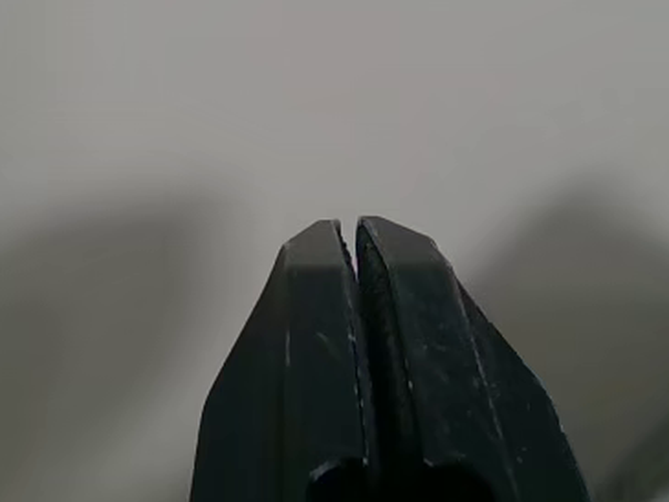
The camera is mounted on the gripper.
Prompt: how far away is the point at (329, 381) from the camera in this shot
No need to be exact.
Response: I'd say 7 cm.

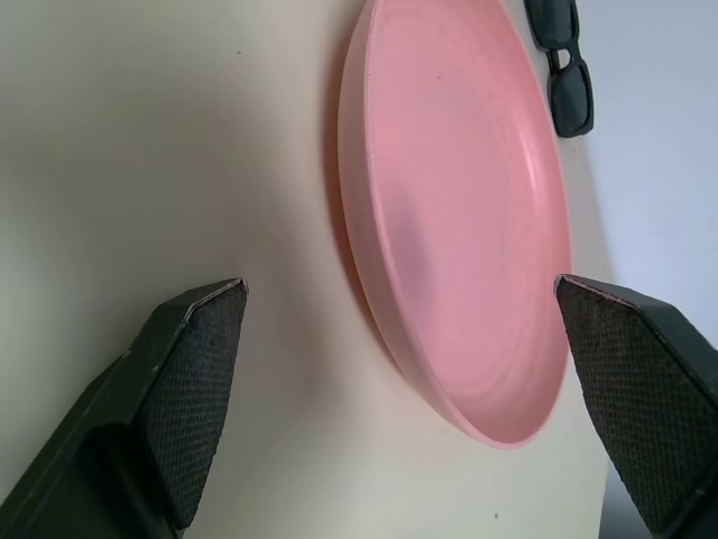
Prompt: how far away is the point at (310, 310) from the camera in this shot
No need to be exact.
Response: I'd say 13 cm.

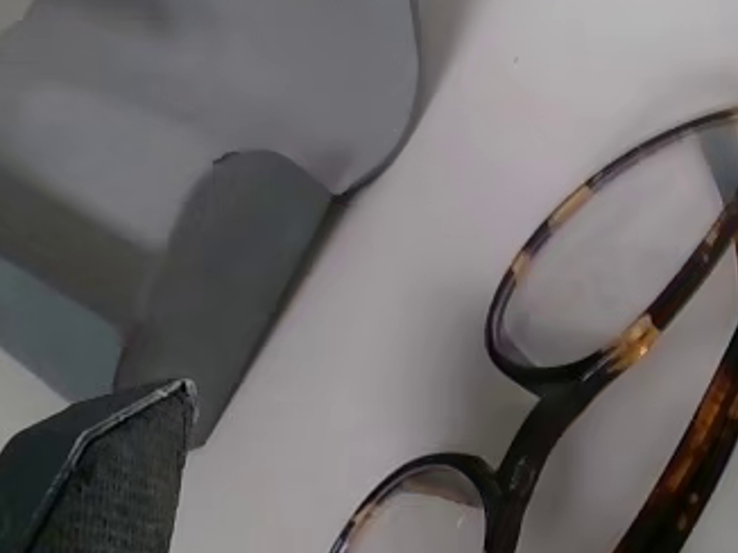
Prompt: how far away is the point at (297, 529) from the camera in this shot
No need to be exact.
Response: I'd say 15 cm.

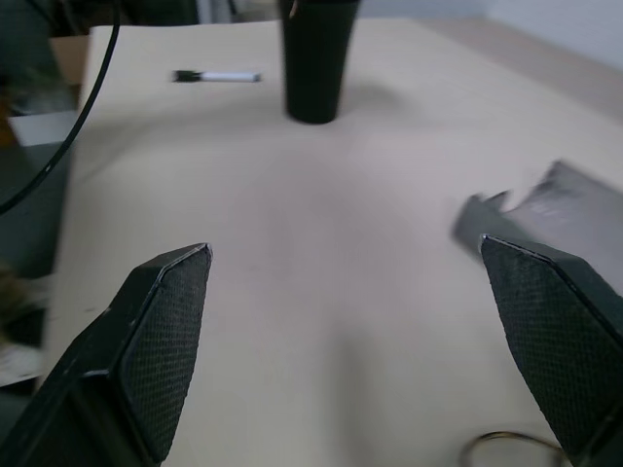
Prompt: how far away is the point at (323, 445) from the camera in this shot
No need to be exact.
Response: I'd say 16 cm.

